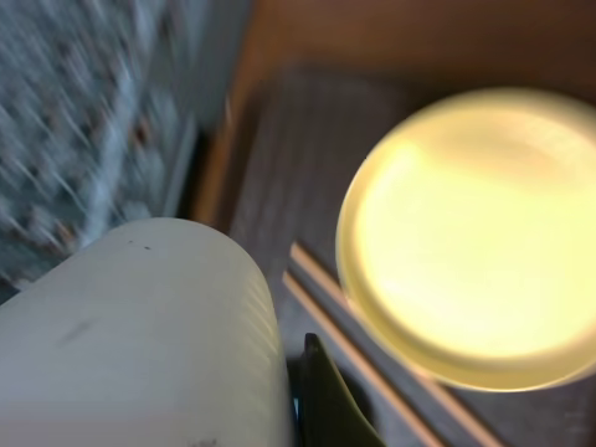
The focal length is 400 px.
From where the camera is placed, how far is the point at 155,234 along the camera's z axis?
0.103 meters

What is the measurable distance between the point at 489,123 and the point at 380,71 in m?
0.089

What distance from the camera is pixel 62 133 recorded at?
37.8cm

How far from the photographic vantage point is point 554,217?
270 millimetres

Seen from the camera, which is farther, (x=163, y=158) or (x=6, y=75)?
(x=6, y=75)

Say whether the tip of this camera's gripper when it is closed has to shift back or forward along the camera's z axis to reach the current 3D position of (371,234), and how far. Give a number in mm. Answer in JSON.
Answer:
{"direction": "forward", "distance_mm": 207}

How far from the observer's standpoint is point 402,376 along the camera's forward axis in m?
0.295

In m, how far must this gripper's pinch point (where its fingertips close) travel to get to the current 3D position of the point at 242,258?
0.033

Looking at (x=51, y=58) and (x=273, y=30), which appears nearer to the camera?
(x=273, y=30)

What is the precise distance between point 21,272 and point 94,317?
407 millimetres

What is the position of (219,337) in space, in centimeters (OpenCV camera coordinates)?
(-1.5, 2.1, 7.4)

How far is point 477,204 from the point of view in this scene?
0.933ft

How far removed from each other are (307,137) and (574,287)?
0.212 m

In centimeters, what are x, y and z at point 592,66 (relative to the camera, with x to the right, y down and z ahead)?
(19.1, -10.2, 26.6)

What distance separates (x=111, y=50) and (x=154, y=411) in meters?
0.392

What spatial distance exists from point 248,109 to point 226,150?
0.129 feet

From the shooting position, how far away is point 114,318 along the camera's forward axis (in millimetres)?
69

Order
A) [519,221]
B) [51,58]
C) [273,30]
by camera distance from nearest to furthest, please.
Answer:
[519,221]
[273,30]
[51,58]

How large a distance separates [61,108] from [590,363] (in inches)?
18.71

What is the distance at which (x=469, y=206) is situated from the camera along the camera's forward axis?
28.6 centimetres

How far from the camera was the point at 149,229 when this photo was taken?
4.12 inches

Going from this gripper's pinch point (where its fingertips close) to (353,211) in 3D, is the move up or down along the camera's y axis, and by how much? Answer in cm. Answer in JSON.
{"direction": "up", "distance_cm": 4.3}

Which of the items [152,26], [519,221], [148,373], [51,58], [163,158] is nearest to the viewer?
[148,373]

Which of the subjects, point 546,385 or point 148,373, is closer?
point 148,373

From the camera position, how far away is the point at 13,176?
1.303ft

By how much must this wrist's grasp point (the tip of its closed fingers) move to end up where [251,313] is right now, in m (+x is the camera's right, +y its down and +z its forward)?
(-0.007, -0.014, -0.005)

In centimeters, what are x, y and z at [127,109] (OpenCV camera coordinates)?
(-11.2, -7.4, 25.8)
